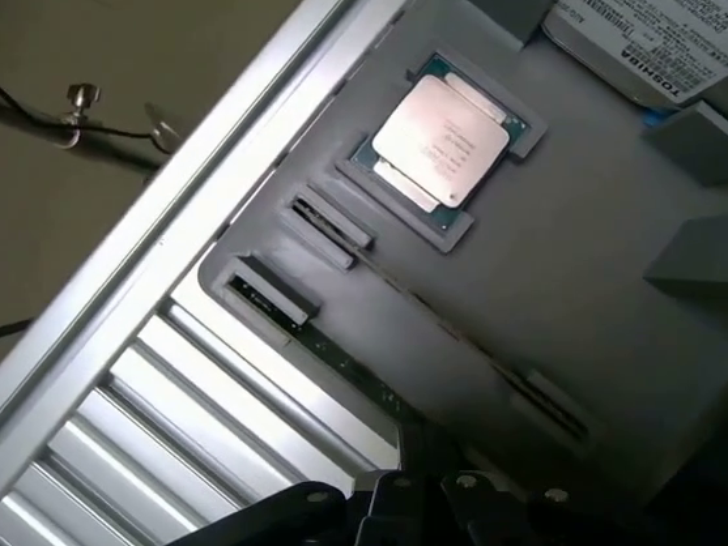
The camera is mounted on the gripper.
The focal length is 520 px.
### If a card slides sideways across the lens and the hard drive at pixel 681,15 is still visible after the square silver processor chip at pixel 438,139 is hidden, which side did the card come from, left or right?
left

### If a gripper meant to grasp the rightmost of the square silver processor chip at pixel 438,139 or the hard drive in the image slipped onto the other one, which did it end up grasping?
the square silver processor chip

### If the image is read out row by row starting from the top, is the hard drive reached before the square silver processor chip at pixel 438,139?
yes

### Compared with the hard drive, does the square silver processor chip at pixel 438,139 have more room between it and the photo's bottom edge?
no

